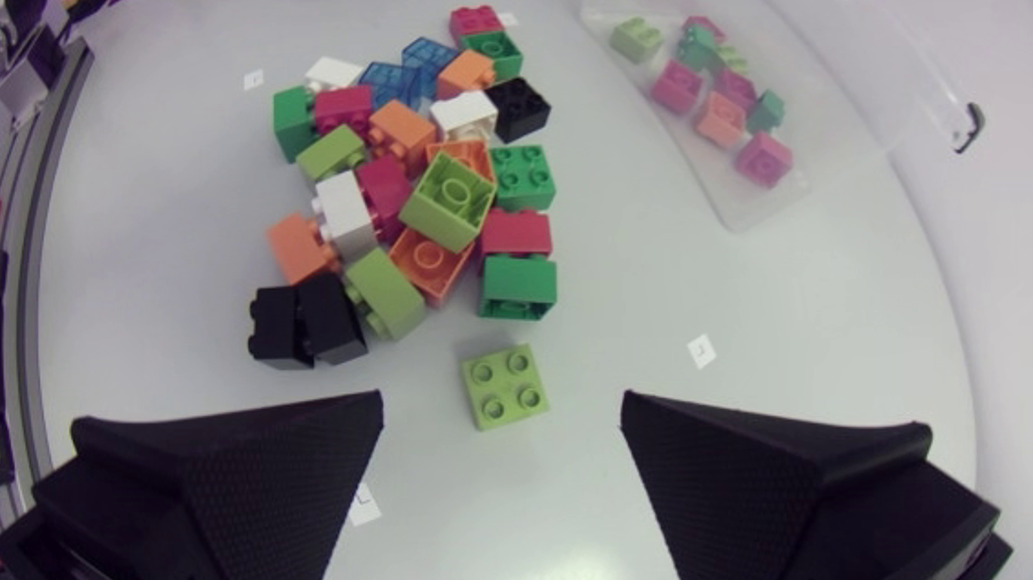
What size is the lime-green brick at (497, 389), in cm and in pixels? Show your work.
True size: about 3.1 cm
Endpoints: (470, 397), (539, 377)
Size in pixels = sqrt((539 - 470)^2 + (397 - 377)^2) = 72 px
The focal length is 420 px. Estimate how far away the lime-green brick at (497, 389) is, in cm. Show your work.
Distance from the camera = focal length * true size / size in pixels = 420 * 3.1 / 72 = 18.1 cm
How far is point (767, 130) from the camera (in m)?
0.178
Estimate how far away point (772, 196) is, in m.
0.194
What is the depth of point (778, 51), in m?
0.145
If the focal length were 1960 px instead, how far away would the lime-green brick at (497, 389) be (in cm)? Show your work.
Distance from the camera = focal length * true size / size in pixels = 1960 * 3.1 / 72 = 84.4 cm
